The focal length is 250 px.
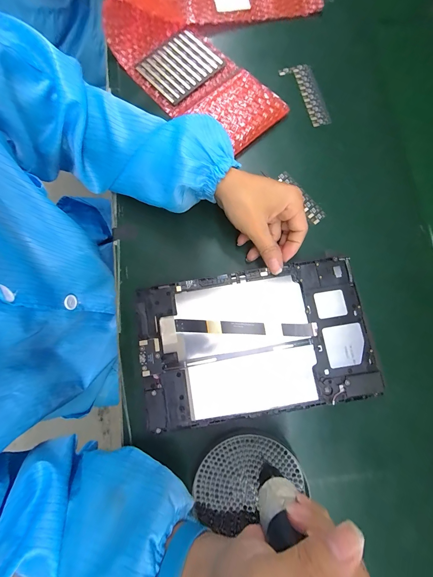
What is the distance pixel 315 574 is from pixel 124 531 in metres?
0.14

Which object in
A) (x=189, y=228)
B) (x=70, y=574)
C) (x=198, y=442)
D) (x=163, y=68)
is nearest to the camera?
(x=70, y=574)

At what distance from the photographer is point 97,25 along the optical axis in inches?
21.84

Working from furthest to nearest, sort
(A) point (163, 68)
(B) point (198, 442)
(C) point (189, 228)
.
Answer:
(A) point (163, 68), (C) point (189, 228), (B) point (198, 442)

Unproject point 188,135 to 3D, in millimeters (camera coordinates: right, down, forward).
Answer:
(-27, -144, 240)

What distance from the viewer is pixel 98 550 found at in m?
0.19

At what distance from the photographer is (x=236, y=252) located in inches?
12.17

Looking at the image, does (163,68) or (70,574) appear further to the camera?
(163,68)

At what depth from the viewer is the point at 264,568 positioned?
0.14 m

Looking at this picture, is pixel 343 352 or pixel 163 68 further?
pixel 163 68

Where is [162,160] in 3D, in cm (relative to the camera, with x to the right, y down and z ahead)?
(-5.3, -12.8, 25.3)

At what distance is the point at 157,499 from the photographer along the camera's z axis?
20.2cm

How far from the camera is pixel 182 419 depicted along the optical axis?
0.25 m

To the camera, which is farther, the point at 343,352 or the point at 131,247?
the point at 131,247

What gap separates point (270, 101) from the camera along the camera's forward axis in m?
0.34

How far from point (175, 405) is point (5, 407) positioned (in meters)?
0.16

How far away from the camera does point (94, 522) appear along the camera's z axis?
20.3 centimetres

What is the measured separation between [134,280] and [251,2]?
446 mm

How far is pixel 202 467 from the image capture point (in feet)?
0.86

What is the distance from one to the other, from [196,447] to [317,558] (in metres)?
0.17

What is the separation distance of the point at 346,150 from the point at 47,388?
0.47 m

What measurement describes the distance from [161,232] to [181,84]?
215 millimetres

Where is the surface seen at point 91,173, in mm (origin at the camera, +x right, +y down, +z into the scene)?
(-152, -140, 308)
